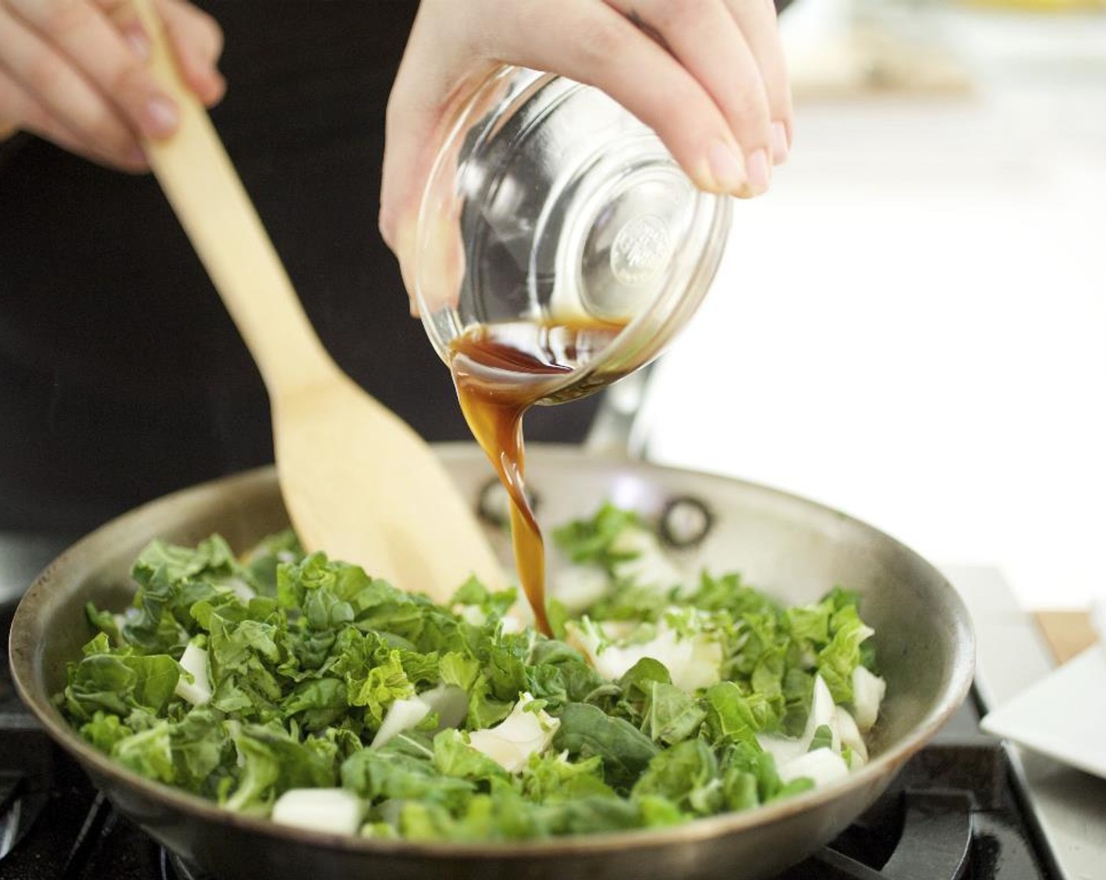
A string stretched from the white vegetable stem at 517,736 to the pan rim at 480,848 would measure 0.105m.
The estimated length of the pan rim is 0.259m.
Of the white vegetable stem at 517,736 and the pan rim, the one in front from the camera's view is the pan rim.
